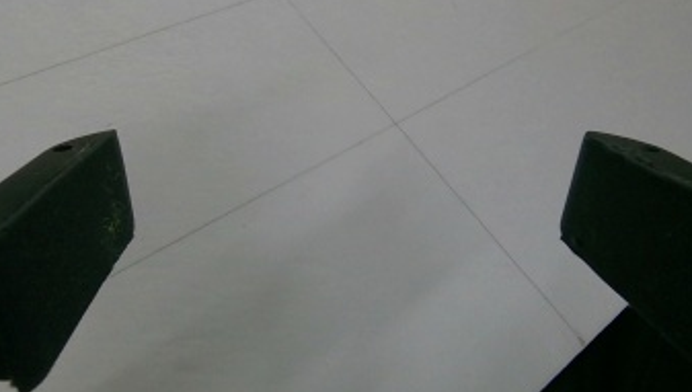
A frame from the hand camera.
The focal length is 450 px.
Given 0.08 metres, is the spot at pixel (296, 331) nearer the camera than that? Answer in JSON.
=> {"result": false}
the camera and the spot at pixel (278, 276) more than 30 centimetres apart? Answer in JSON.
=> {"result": false}
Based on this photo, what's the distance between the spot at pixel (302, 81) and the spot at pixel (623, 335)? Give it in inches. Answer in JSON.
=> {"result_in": 6.2}
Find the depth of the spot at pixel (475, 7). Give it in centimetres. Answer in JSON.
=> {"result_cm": 23.7}
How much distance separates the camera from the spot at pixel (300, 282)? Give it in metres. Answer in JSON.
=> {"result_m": 0.152}
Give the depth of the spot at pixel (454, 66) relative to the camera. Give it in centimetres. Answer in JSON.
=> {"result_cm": 21.4}
